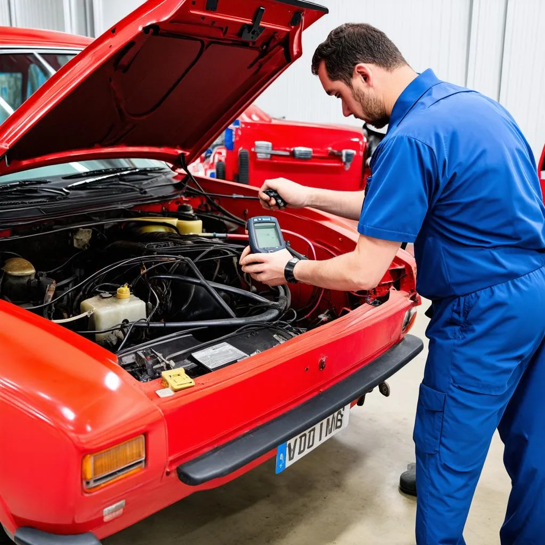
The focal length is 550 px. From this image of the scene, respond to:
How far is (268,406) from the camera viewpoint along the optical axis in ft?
5.21

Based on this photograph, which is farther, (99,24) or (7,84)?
(99,24)

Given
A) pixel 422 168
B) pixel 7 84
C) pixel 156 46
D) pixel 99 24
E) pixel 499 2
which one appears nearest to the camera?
pixel 422 168

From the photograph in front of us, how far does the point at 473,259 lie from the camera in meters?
1.53

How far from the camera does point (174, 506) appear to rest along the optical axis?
6.93ft

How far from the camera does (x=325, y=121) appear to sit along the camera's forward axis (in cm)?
769

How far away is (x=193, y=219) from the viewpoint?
2725mm

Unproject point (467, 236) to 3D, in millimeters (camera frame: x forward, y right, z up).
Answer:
(1543, 548, 103)

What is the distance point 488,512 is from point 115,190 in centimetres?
209

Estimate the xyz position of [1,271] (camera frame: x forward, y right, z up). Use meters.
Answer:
(2.02, -1.00, 0.00)

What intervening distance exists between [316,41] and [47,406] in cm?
727

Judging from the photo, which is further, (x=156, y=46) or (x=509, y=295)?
(x=156, y=46)

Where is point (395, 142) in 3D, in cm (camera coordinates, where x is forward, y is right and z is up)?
(145, 33, 34)

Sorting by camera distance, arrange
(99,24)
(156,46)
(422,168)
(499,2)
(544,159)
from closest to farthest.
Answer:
(422,168) → (156,46) → (544,159) → (499,2) → (99,24)

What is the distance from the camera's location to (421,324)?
412 centimetres

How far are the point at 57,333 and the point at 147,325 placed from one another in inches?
14.7

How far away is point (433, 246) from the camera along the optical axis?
5.25 feet

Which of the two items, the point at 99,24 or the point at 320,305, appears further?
the point at 99,24

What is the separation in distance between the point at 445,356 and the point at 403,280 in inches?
28.9

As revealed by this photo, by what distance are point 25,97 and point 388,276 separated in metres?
1.83

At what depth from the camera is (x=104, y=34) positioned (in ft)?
5.69

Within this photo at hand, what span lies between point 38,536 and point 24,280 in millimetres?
999

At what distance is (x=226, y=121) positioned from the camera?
266 cm
